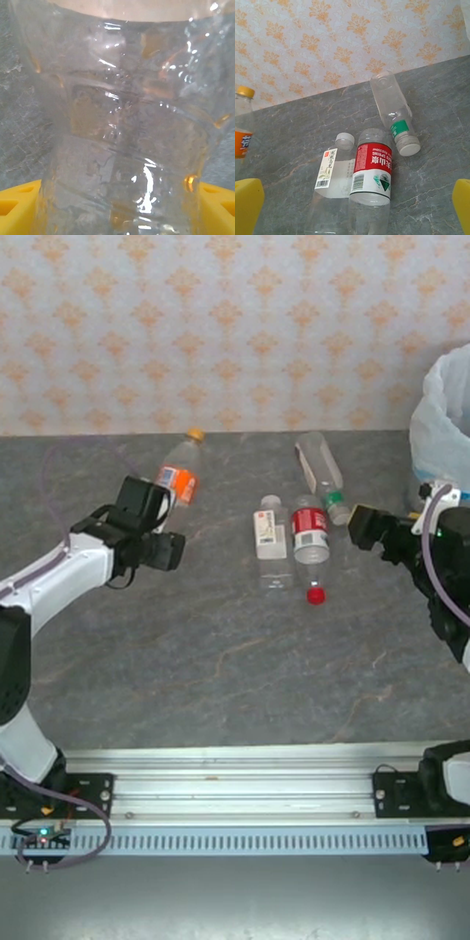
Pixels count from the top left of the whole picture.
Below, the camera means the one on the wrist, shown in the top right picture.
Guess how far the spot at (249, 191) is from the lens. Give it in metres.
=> 0.086 m.
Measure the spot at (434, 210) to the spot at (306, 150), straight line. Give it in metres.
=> 0.320 m.
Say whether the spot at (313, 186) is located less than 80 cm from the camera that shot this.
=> Yes.
